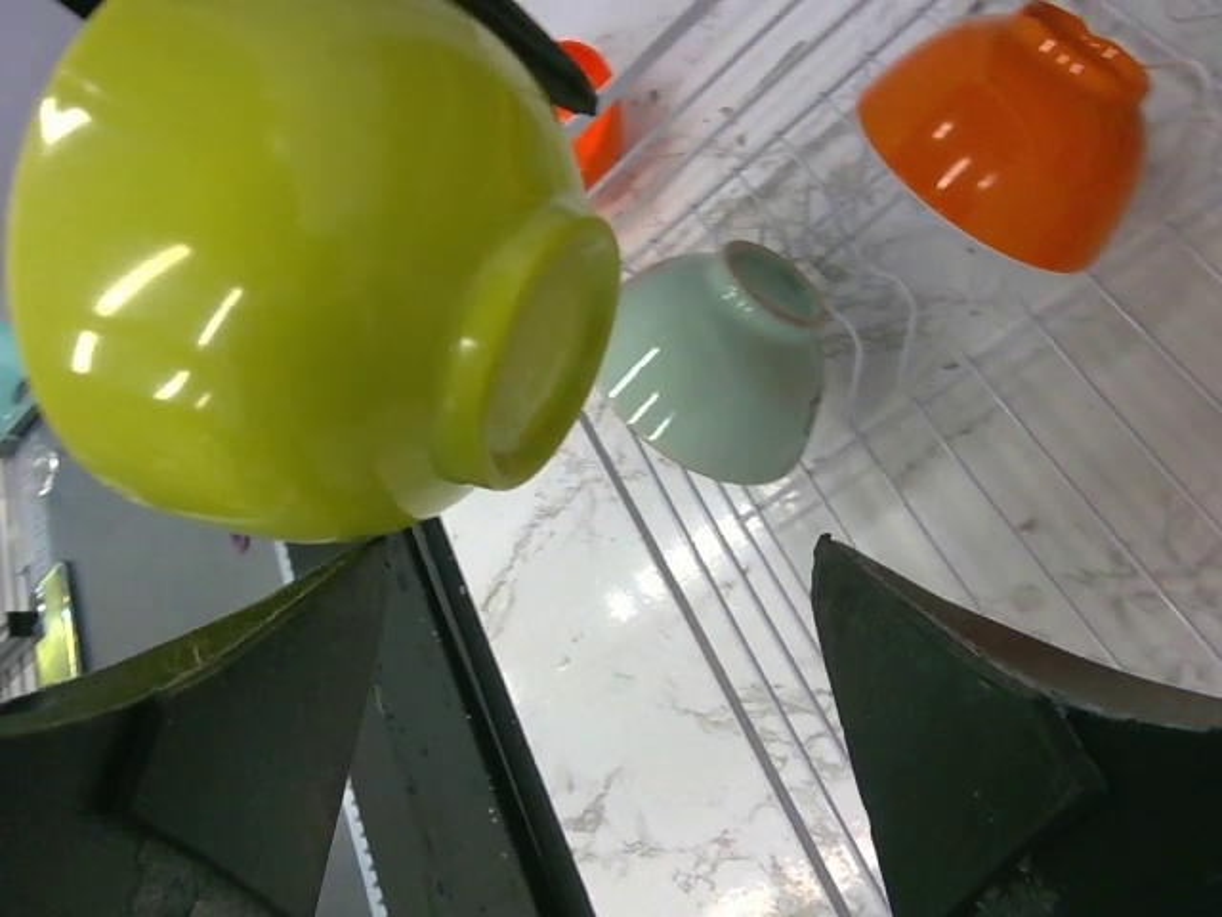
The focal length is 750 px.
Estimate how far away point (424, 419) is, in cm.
11.2
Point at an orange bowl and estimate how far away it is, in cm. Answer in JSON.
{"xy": [1003, 134], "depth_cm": 26.2}
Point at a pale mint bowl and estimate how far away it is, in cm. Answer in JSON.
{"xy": [716, 363], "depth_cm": 29.8}
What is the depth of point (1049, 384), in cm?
34.0
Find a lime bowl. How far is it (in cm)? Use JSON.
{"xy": [287, 249], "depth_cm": 9.6}
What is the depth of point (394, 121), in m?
0.100
